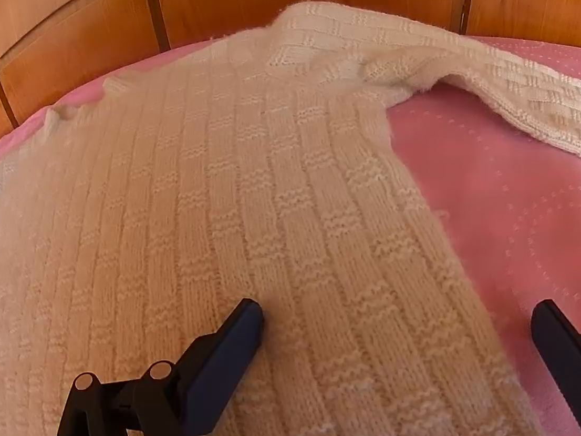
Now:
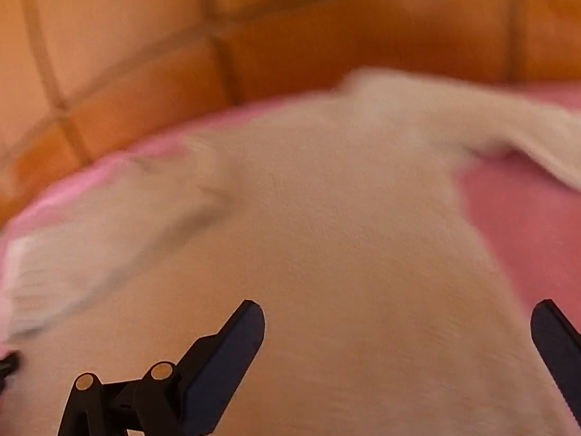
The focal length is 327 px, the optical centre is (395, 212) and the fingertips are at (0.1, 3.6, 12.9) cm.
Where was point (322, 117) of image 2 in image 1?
[249, 52]
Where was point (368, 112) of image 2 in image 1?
[299, 45]
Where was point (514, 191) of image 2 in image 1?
[457, 132]
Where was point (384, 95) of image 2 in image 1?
[318, 26]
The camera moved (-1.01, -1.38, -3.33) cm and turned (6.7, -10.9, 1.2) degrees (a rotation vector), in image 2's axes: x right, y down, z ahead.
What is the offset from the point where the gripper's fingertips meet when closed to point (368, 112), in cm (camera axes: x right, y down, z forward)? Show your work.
Match in image 1: (299, 45)
Lens distortion: too large to triangulate
Depth ≈ 30.7 cm
Right of the camera ≈ -2.7 cm
Down from the camera ≈ -9.7 cm
Offset = (right, down, depth) − fingertips = (-2.7, -9.7, 30.7) − (0.1, 3.6, 12.9) = (-2.8, -13.3, 17.8) cm
Between the fingers? no
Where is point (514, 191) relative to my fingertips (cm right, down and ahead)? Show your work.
Match in image 1: (457, 132)
Lens distortion: small
With the camera's turn undone = (457, 132) rotated by (-6.7, 10.9, -1.2) degrees = (521, 166)
Shift in y = 166 − 191 = -25 px
Pixels from centre = 166 − 212 = -46 px
Depth = (focal length × move down − pixels from centre × move ahead) / shift = (327 × (-1.38) − (-46) × (-3.33)) / (-25) = (-451.26 − 153.18) / (-25) = -604.44 / (-25) = 24.2 cm
Right of the camera ≈ 9.2 cm
Down from the camera ≈ -1.6 cm
Offset = (right, down, depth) − fingertips = (9.2, -1.6, 24.2) − (0.1, 3.6, 12.9) = (9.1, -5.2, 11.3) cm
Between the fingers? no
